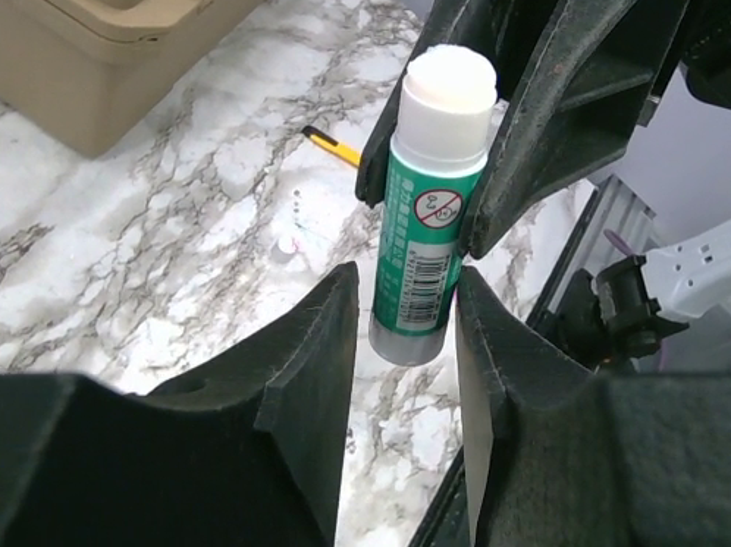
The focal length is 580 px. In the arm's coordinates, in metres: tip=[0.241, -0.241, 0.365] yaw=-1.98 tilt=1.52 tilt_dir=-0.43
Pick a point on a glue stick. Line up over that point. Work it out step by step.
Glue stick: at (438, 153)
Where the gripper would land: (406, 277)
Gap right in the picture ≈ -0.018 m, ignoring height (the point only appears right of the landing spot because of the viewpoint)
Gap up in the picture ≈ -0.003 m
Picture right, in the arm's axes = (cos(yaw), sin(yaw)) = (cos(-1.98), sin(-1.98)) = (-0.398, -0.917)
Picture up, in the arm's axes = (-sin(yaw), cos(yaw)) = (0.917, -0.398)
Move = gap right * picture right + gap up * picture up = -0.018 * (-0.398, -0.917) + (-0.003) * (0.917, -0.398) = (0.004, 0.018) m
New position = tip + move = (0.241, -0.241) + (0.004, 0.018) = (0.245, -0.223) m
Length of the move = sqrt(0.004^2 + 0.018^2) = 0.018 m
Lined up before the move (within 0.02 m)? 0.018 < 0.02, so yes
